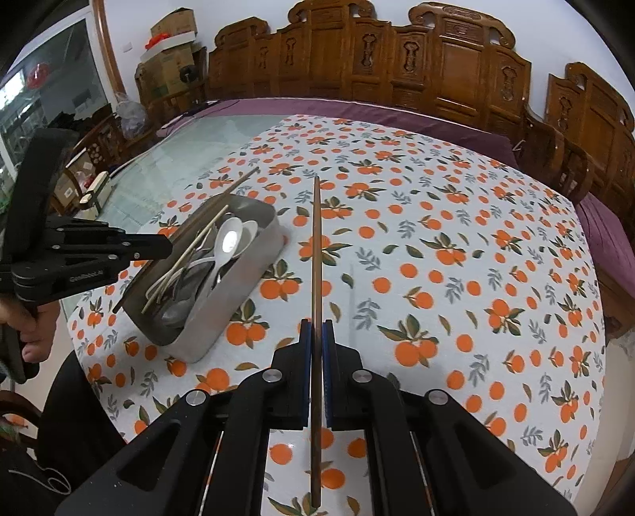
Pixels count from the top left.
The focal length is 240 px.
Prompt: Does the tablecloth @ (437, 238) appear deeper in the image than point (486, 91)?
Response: no

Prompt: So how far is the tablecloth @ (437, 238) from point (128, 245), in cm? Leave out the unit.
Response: 34.7

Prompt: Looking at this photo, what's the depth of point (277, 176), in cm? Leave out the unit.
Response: 42.2

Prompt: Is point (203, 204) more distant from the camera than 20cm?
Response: yes

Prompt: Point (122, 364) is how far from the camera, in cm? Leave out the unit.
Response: 22.6

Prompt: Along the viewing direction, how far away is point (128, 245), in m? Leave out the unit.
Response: 0.147

